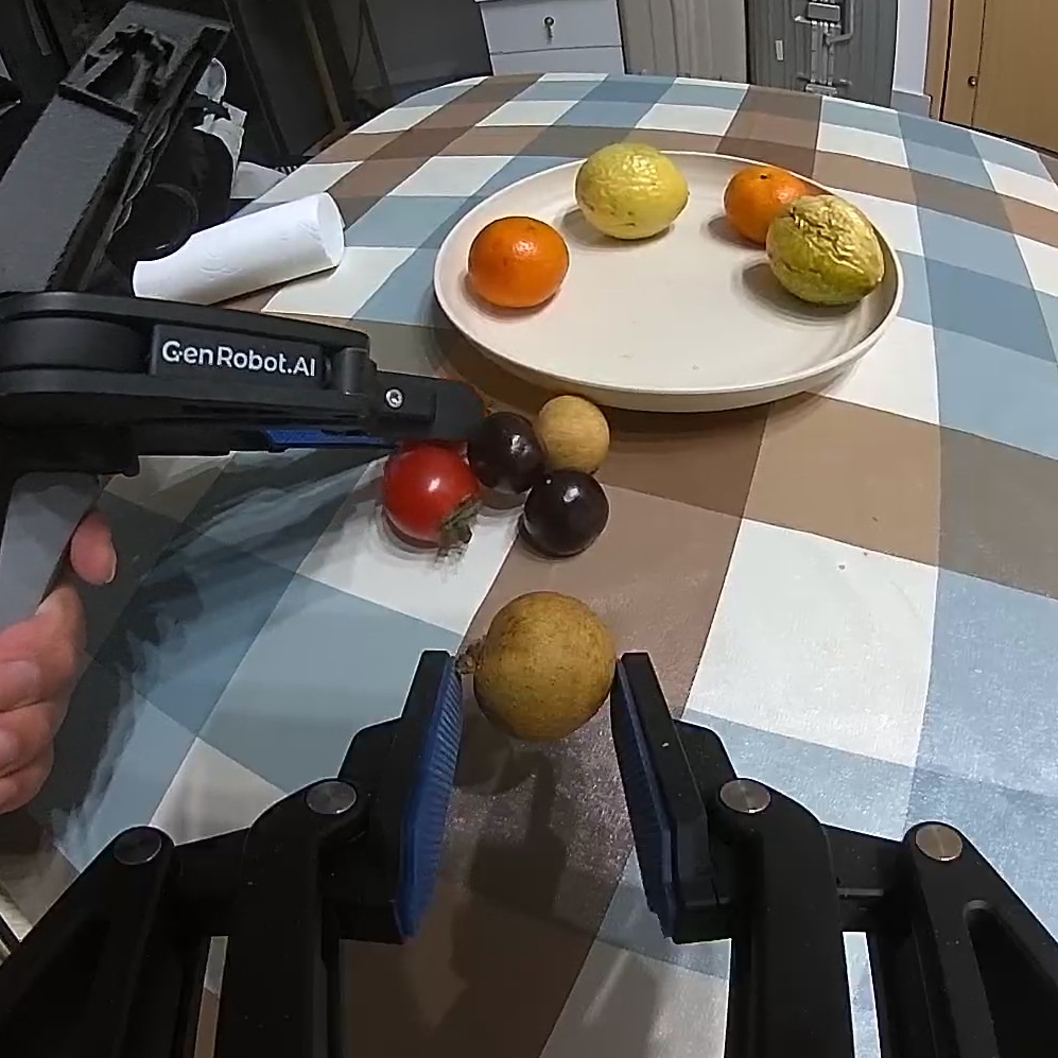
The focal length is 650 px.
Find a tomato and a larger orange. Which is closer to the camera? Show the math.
Tomato: at (429, 493), depth ~ 18.9 cm
Larger orange: at (517, 259), depth ~ 24.4 cm
Comparison: 18.9 < 24.4
Closer: tomato
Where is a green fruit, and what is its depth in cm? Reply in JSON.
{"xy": [824, 249], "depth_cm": 21.9}
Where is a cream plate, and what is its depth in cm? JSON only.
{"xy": [676, 321], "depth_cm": 25.5}
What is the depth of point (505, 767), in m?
0.162
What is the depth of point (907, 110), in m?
1.481
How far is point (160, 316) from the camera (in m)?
0.102
